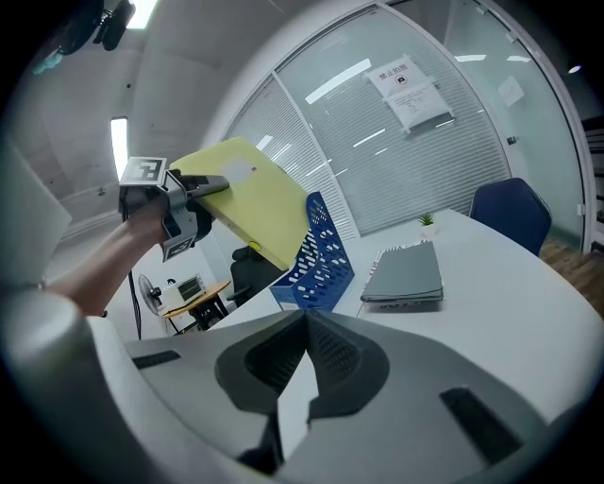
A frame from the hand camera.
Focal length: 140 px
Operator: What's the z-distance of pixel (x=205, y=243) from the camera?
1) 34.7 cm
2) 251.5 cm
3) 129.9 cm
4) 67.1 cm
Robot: 2)
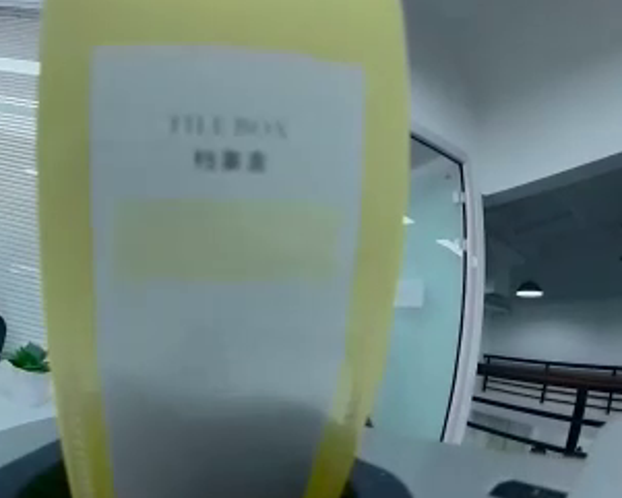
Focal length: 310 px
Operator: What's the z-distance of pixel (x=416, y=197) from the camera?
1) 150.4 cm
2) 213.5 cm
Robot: 2)
